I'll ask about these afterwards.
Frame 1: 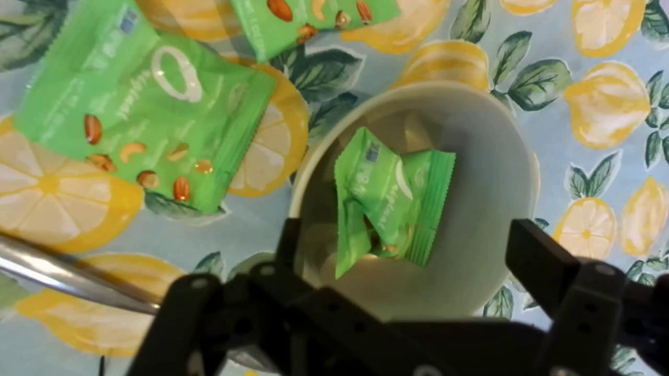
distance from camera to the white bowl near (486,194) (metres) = 0.24
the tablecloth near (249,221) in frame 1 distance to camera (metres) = 0.23
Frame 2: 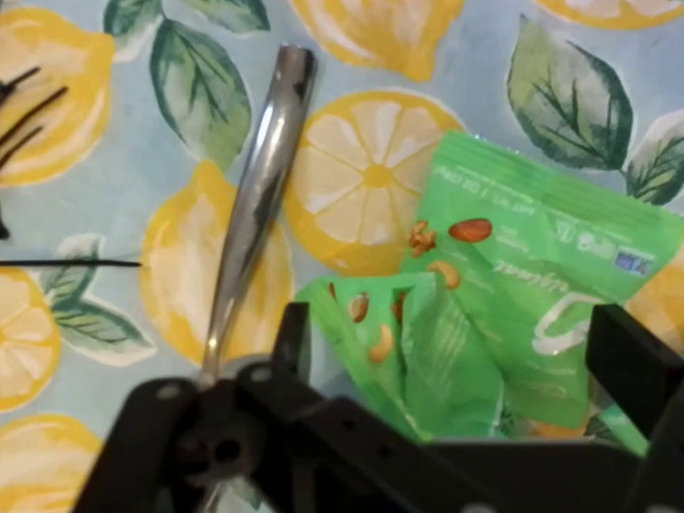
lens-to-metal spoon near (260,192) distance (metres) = 0.20
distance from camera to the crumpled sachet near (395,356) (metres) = 0.17
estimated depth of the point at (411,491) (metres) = 0.07
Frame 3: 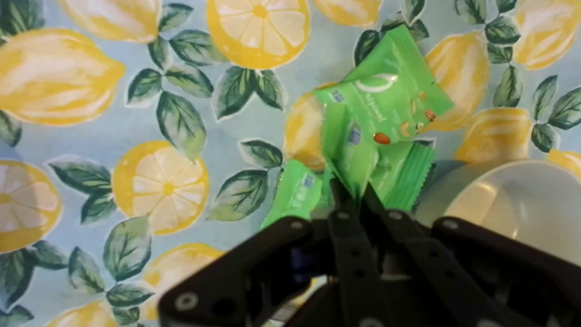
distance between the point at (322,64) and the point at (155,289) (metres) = 0.24
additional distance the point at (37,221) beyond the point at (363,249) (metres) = 0.16
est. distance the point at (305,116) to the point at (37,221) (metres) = 0.23
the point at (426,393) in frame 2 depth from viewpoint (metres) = 0.18
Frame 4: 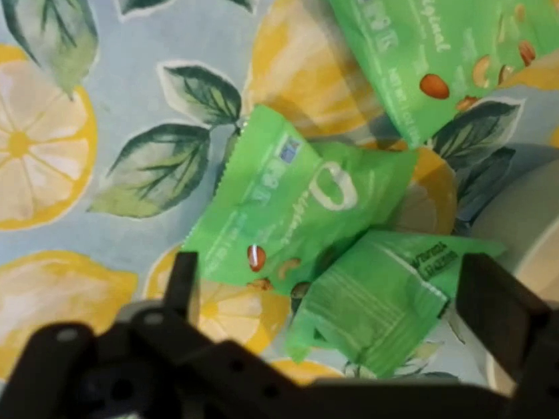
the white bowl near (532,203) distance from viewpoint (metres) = 0.22
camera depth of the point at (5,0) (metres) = 0.18
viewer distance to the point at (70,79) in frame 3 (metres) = 0.24
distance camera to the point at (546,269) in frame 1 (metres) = 0.13
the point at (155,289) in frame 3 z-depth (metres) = 0.29
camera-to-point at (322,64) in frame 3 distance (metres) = 0.27
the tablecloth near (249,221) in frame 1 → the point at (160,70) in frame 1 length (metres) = 0.10
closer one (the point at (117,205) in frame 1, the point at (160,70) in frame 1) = point at (160,70) in frame 1
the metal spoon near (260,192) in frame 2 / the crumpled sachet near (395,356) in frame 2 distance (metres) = 0.08
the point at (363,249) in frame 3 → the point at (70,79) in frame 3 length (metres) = 0.25
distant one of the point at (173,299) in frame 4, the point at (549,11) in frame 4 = point at (549,11) in frame 4
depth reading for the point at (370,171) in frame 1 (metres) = 0.20
